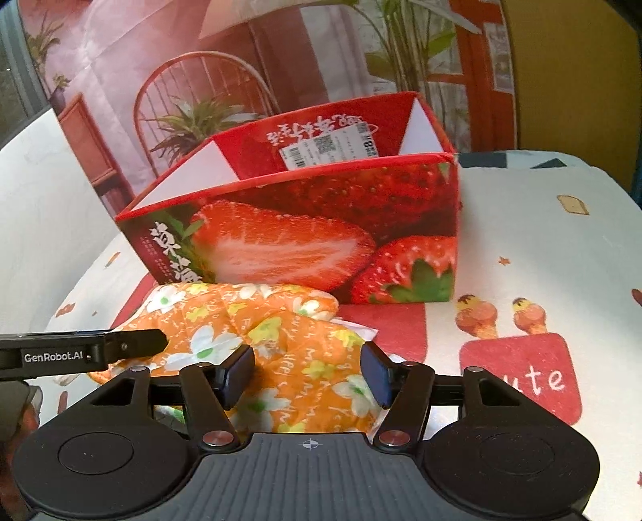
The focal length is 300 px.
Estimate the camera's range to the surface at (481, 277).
9.3 in
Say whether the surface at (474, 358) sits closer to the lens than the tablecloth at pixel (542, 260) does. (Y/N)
Y
